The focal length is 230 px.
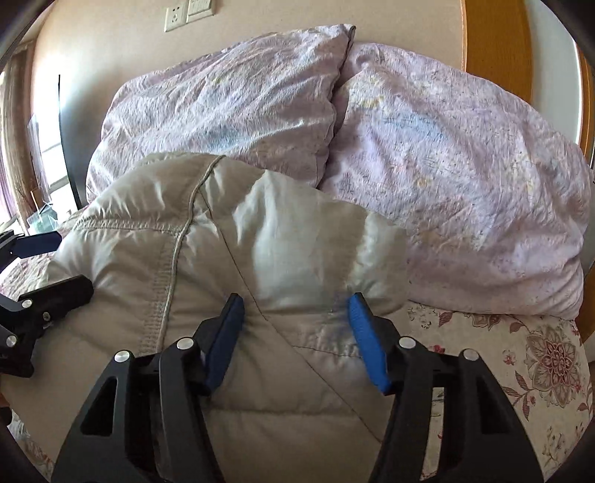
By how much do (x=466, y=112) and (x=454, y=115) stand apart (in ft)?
0.071

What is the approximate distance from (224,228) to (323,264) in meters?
0.061

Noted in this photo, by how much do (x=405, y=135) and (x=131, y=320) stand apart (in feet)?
0.995

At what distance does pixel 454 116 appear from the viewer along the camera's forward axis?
19.8cm

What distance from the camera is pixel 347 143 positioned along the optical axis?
27.4 cm

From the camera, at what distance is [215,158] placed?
0.163 m

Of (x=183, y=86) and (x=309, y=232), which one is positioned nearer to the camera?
(x=309, y=232)

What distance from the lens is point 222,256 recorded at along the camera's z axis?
12.3 centimetres

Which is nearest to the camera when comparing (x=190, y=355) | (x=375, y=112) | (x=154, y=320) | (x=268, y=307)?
(x=190, y=355)

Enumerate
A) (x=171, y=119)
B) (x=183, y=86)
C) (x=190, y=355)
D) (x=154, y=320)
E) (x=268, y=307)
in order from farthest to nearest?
(x=171, y=119) → (x=183, y=86) → (x=268, y=307) → (x=154, y=320) → (x=190, y=355)

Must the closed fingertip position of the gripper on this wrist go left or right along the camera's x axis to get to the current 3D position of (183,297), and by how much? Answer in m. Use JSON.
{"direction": "left", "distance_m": 0.061}

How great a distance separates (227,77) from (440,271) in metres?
0.394

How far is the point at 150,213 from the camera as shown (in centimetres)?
12.7

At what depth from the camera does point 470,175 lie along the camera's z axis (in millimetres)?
193

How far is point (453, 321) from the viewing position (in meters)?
0.216

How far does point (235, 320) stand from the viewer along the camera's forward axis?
102 mm

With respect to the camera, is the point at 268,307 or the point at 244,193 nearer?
the point at 268,307

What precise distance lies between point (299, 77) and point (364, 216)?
0.747 feet

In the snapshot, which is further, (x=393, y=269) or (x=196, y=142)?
(x=196, y=142)

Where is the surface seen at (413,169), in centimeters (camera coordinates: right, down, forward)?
(13.4, -8.3, 23.0)

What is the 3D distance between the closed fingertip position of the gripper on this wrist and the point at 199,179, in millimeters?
108

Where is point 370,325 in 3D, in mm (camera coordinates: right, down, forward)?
(31, 35, 87)

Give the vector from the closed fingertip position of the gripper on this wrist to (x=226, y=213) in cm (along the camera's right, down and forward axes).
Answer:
(-4.4, -5.3, 0.5)

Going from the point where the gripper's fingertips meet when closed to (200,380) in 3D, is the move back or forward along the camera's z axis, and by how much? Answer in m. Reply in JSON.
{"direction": "back", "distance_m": 0.070}

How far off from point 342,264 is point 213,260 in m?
0.070

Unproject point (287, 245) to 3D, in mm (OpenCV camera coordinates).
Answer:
(-5, 2, 122)

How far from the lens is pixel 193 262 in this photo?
0.379ft
